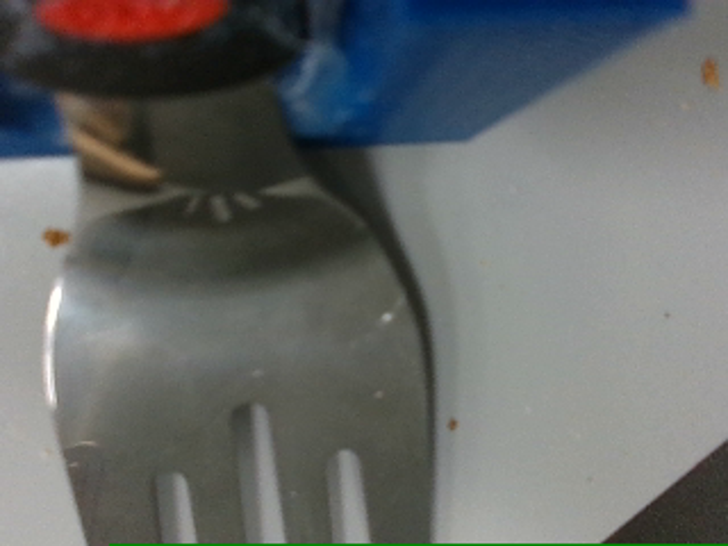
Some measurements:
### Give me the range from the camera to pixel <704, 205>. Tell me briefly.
Roughly 85 millimetres from the viewpoint.

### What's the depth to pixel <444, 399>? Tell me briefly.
Close to 90 millimetres.

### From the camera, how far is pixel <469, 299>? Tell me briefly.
Pixel <469, 299> sits about 85 millimetres away.

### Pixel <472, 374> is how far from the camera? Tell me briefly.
89 millimetres or so.

